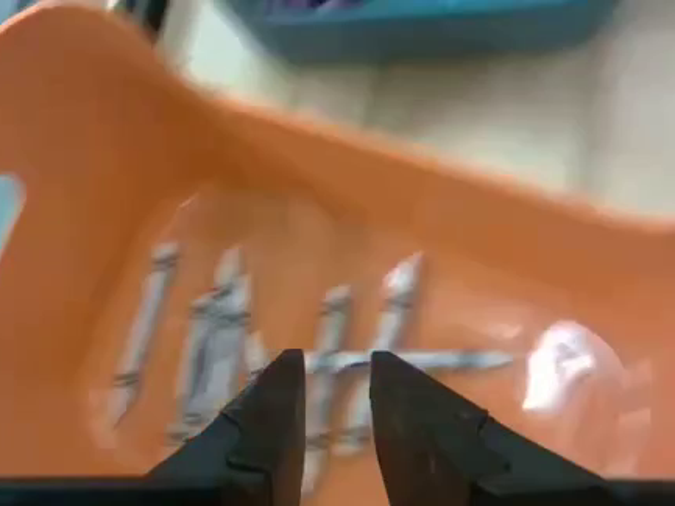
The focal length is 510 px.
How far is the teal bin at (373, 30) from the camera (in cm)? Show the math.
True span: about 15.4 cm
Edge pixels: (251, 31), (594, 31)
Apparent span = 594 - 251 = 343 px
Depth = focal length * true span / apparent span = 510 * 15.4 / 343 = 22.9 cm
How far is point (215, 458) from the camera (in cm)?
6.2
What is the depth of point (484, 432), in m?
0.07
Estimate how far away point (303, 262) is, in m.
0.24
